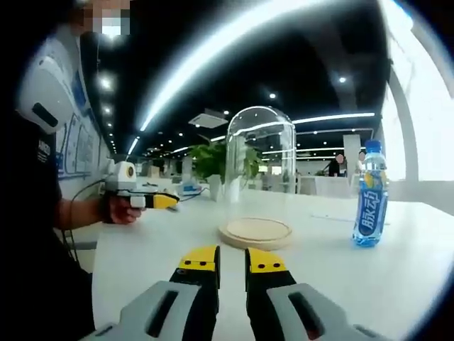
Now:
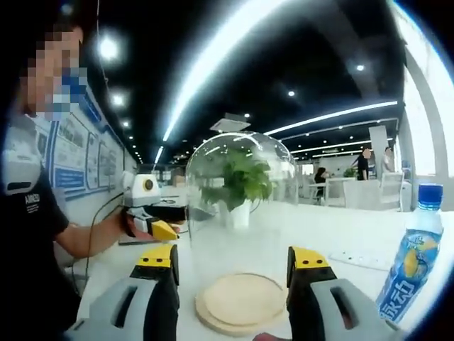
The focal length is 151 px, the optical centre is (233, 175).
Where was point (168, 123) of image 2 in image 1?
[149, 113]
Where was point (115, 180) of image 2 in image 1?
[91, 167]
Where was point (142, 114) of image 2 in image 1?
[124, 102]
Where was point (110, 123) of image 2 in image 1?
[92, 107]
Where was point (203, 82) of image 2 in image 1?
[190, 76]
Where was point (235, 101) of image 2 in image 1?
[217, 98]
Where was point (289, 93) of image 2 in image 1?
[270, 95]
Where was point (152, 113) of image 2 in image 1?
[135, 101]
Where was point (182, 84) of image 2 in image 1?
[170, 76]
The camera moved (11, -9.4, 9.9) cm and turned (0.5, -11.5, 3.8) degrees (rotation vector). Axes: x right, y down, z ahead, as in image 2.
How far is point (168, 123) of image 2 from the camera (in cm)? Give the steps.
Same point in image 1: (149, 113)
Lens distortion: too large to triangulate
Estimated depth ≈ 391.6 cm
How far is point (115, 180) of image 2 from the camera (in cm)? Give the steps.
Same point in image 1: (91, 167)
Lens distortion: too large to triangulate
Estimated depth ≈ 361.6 cm
